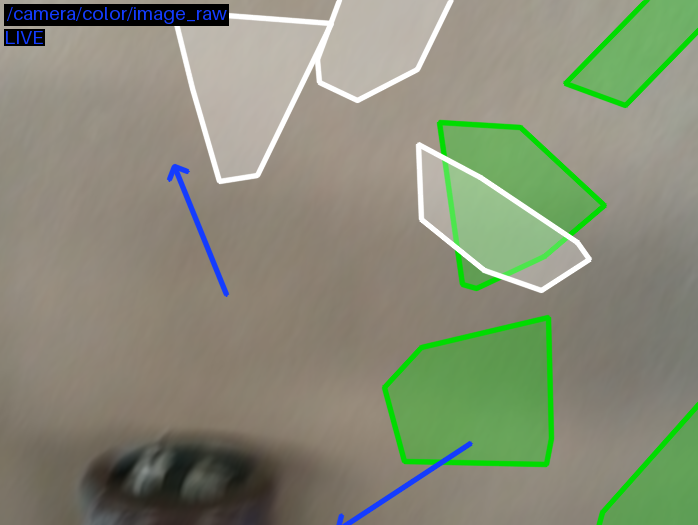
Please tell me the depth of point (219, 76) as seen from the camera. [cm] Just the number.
13.9

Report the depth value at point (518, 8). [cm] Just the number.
13.9

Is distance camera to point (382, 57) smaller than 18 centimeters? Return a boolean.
true

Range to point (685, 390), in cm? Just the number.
14.8

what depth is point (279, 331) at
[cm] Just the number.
14.5

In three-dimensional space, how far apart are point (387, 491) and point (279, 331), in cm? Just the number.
3.2

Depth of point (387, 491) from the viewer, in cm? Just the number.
14.9

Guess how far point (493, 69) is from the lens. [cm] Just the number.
14.0

